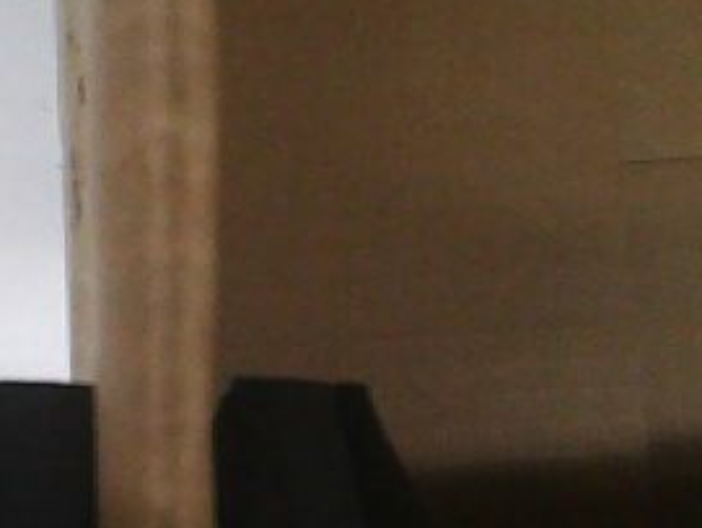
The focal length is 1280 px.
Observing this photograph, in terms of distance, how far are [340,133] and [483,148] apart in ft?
0.121

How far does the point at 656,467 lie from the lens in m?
0.343

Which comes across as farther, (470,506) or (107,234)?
(470,506)

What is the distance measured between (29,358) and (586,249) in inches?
6.41

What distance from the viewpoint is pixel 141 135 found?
7.7 centimetres

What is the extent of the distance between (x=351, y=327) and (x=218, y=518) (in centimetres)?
23.1

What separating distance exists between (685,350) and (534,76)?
0.079 m

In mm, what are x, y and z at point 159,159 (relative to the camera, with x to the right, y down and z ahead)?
(-12, -6, 77)

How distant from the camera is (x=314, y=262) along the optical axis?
0.320m

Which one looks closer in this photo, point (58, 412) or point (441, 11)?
point (58, 412)

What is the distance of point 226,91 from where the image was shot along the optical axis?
319mm

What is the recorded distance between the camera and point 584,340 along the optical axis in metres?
0.338

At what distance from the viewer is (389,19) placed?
1.086 ft

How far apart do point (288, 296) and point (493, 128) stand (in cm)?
6.9

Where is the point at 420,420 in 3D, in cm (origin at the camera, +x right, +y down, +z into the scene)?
(1.7, 3.8, 32.5)

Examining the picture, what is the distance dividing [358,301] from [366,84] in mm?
55

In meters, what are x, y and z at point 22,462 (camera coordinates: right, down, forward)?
(-0.025, 0.015, 0.096)

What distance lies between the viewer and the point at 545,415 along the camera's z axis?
0.335m

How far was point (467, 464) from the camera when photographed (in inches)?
12.95

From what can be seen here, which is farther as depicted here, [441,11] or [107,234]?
[441,11]

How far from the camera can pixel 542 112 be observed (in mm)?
339
